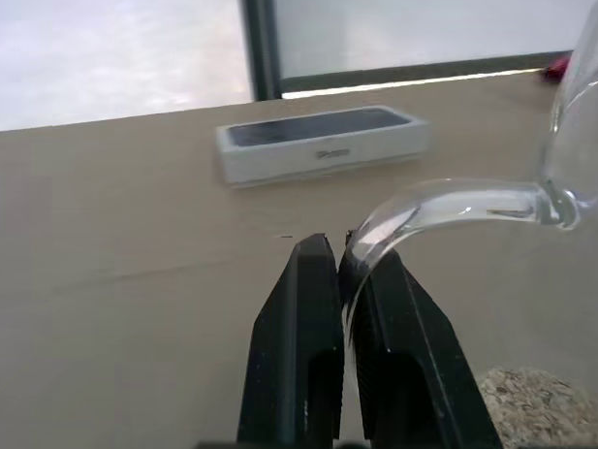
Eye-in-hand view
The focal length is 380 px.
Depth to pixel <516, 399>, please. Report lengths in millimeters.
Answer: Around 120 millimeters
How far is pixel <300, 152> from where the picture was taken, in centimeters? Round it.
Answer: Around 30 centimeters
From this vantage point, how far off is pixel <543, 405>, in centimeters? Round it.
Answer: Around 12 centimeters
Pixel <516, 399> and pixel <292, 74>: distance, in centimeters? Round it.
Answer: Around 68 centimeters
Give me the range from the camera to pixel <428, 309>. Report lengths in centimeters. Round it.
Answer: Around 7 centimeters
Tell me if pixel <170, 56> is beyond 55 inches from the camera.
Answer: No
